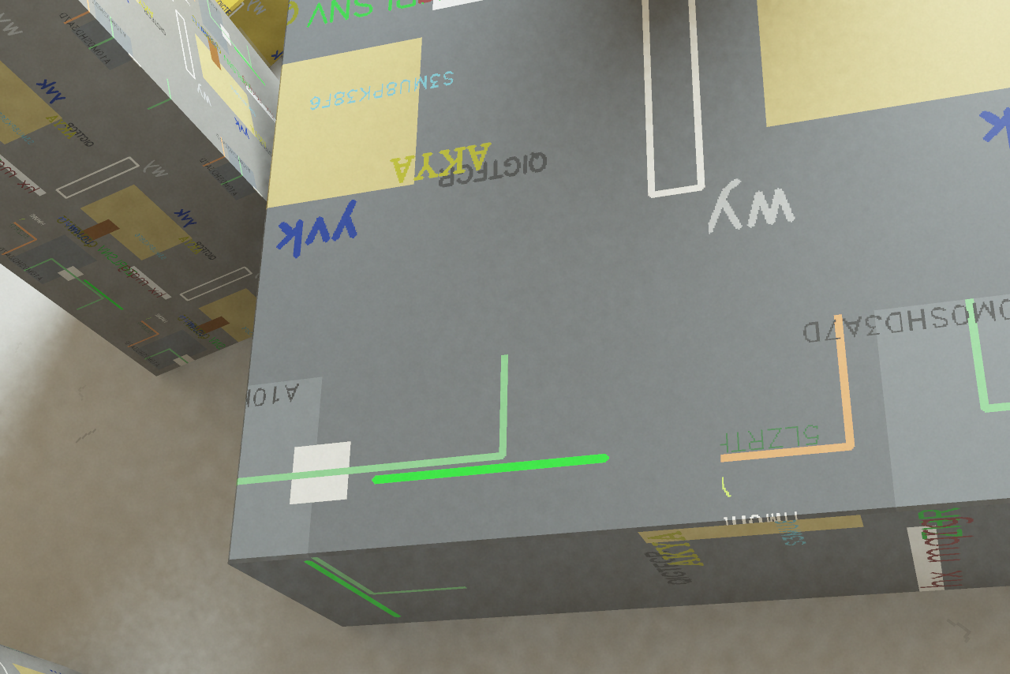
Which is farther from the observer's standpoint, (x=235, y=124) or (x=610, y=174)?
(x=235, y=124)

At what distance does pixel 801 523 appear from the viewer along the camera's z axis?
0.276 meters

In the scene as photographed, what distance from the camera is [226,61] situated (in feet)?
1.236

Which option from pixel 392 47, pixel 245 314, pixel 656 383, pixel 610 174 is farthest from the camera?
pixel 245 314

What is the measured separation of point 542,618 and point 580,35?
0.150 m

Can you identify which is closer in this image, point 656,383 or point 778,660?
point 656,383

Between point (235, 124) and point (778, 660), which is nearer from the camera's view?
point (778, 660)

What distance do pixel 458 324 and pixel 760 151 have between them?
0.081 metres

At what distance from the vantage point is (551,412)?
0.301m

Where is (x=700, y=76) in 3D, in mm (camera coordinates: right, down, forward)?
(47, -63, 325)

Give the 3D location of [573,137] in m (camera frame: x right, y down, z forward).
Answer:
(0.017, -0.049, 0.330)

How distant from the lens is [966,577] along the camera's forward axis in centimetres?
31.1

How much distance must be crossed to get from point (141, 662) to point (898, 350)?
9.00 inches

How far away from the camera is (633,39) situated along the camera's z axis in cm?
33.6

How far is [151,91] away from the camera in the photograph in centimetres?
31.7

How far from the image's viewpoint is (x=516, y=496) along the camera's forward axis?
29.5 centimetres

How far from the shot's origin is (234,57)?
1.267ft

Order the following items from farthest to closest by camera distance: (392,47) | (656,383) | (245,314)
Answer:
(245,314)
(392,47)
(656,383)

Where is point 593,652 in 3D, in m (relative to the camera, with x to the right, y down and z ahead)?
(0.023, 0.080, 0.342)

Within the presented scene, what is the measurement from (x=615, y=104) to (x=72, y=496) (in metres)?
0.209

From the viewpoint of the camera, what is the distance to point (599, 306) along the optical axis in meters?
0.308

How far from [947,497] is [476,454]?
0.100 meters

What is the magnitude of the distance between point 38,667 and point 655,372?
0.181 metres
